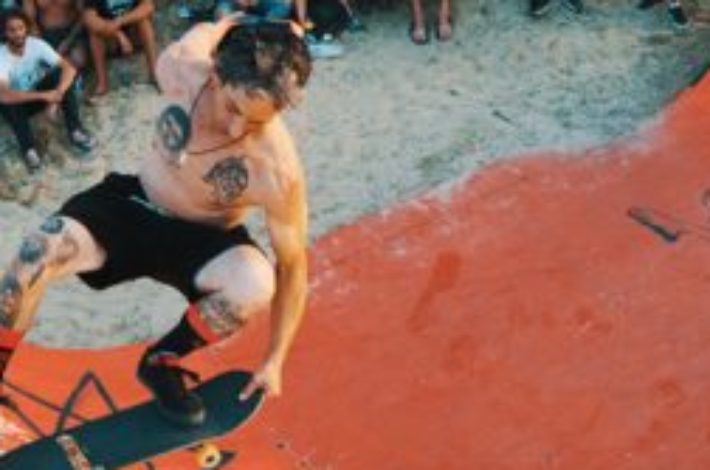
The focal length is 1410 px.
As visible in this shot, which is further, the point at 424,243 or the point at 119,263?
the point at 424,243

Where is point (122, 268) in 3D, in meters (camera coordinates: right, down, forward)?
(-0.81, 0.11, 5.05)

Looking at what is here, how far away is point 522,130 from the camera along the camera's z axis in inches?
401

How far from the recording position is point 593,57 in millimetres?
10946

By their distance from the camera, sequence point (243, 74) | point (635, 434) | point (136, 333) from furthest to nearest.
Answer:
1. point (136, 333)
2. point (635, 434)
3. point (243, 74)

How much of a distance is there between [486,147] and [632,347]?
2.57 meters

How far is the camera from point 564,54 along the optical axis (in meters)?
11.0

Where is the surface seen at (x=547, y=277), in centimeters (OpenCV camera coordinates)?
(117, 26, 856)

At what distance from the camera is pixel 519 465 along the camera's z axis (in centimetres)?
718

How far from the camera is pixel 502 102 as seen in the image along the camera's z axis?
10551 mm

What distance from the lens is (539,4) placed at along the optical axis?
11.5 metres

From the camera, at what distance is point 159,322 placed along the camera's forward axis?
29.0ft

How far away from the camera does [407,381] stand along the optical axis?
785cm

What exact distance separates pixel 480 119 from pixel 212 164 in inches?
228

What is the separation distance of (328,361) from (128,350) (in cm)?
112

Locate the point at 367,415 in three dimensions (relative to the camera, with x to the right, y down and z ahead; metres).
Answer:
(0.07, 0.96, 7.64)

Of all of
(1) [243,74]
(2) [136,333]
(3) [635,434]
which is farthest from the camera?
(2) [136,333]

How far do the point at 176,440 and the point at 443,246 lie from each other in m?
4.16

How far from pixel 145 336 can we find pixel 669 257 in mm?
3214

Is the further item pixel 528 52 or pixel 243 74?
pixel 528 52

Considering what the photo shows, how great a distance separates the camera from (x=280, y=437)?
7.53 metres

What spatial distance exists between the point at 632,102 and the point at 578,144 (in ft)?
2.29

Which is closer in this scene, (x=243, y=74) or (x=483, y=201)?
(x=243, y=74)
